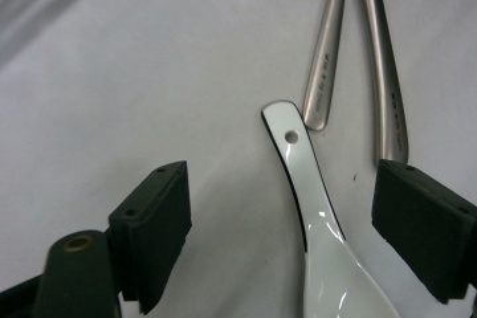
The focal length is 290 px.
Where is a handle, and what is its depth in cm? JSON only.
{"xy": [322, 69], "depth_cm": 14.1}
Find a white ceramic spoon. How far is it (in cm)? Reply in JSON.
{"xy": [345, 294], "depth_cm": 12.2}
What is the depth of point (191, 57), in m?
0.14
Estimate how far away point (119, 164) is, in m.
0.12
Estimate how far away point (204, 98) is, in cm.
13.4
